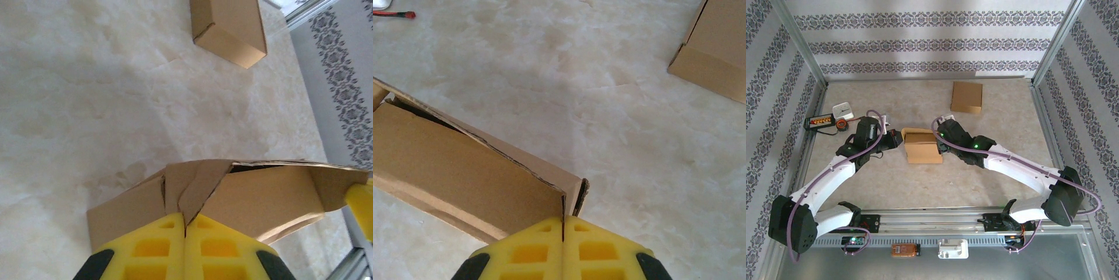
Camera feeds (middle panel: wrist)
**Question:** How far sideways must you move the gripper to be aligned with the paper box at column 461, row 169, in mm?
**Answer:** left by 57

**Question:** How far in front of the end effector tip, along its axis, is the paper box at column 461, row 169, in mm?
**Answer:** 44

